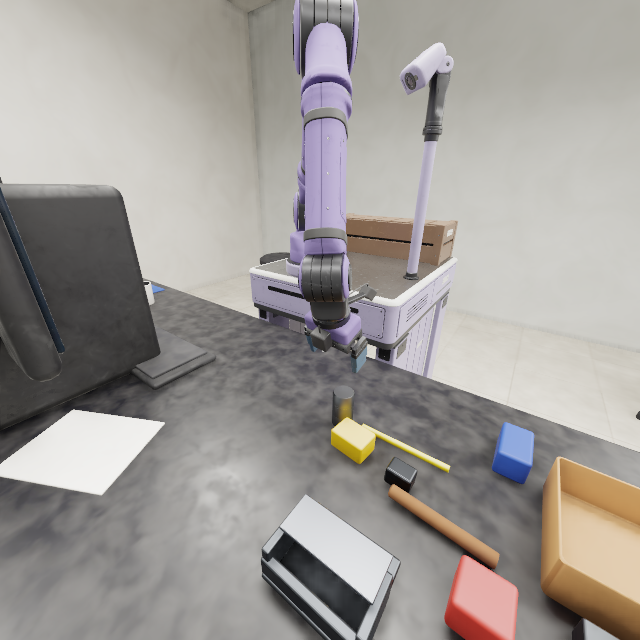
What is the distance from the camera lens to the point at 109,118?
2.652 meters

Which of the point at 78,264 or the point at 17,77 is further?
the point at 17,77

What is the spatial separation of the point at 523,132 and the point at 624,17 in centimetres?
73.5

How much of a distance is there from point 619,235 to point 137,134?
14.023 feet

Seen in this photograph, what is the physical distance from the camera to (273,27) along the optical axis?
331.3 cm

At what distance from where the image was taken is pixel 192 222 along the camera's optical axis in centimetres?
352.9

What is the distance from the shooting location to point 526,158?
95.96 inches

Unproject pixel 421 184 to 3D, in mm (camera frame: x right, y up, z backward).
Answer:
(292, 390, -848)

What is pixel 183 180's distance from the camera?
10.892 ft

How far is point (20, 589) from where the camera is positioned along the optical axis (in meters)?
0.361

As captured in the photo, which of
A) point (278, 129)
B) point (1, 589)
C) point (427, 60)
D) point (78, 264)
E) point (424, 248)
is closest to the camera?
point (1, 589)

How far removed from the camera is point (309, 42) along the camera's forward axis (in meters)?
0.459

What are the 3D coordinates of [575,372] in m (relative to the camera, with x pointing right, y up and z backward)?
(1.875, -0.385, -2.163)

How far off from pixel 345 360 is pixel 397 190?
2.816 m

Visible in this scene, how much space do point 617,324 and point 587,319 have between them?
191 mm

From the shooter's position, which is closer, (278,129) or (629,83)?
(629,83)

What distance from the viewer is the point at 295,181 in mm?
3817

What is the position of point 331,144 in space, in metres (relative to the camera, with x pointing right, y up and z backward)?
(0.017, 0.258, -0.433)

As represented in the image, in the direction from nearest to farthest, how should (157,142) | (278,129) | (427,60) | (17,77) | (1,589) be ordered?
(1,589) → (427,60) → (17,77) → (157,142) → (278,129)

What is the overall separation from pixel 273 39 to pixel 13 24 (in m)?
2.351

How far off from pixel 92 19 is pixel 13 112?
102.6cm

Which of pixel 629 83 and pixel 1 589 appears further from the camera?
pixel 629 83

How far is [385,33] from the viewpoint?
2.719 meters
